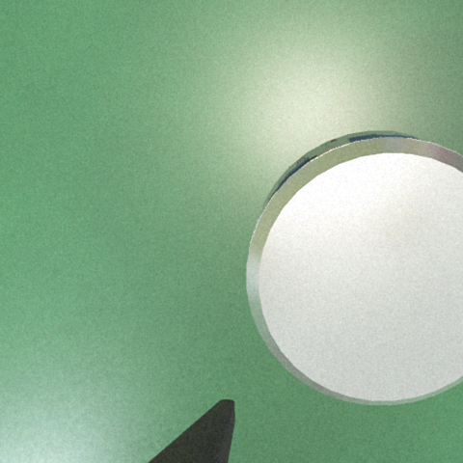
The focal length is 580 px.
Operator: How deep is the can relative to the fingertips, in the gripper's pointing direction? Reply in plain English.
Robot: 6.2 cm in the pointing direction.
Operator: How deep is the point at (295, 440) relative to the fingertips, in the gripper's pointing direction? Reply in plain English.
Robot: 9.7 cm in the pointing direction.
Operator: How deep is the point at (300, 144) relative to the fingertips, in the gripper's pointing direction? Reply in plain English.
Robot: 9.7 cm in the pointing direction.
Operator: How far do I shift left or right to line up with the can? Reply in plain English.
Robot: Probably 0.9 cm to the right.
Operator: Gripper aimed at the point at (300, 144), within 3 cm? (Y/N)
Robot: N
